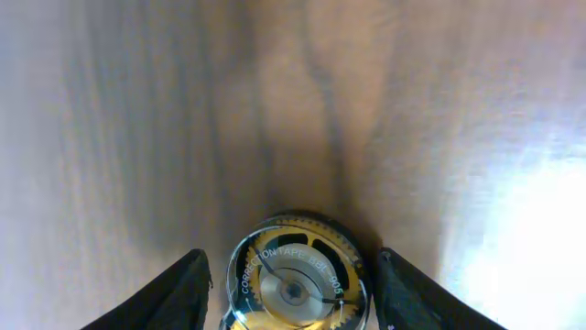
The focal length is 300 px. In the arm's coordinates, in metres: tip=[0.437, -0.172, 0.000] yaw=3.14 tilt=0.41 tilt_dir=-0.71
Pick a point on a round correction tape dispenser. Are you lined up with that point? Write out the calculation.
Round correction tape dispenser: pixel (298, 274)
Where the gripper would land: (289, 272)
Gap right in the picture ≈ 0.005 m
Gap up in the picture ≈ 0.003 m
Picture right, in the arm's axes = (cos(yaw), sin(yaw)) = (cos(3.14), sin(3.14)) = (-1.000, 0.002)
Picture up, in the arm's axes = (-sin(yaw), cos(yaw)) = (-0.002, -1.000)
Move = gap right * picture right + gap up * picture up = 0.005 * (-1.000, 0.002) + 0.003 * (-0.002, -1.000) = (-0.005, -0.003) m
Goal = tip + move = (0.437, -0.172) + (-0.005, -0.003) = (0.432, -0.175) m
Length of the move = sqrt((-0.005)^2 + (-0.003)^2) = 0.006 m
Lined up (within 0.02 m)? 0.006 < 0.02, so yes
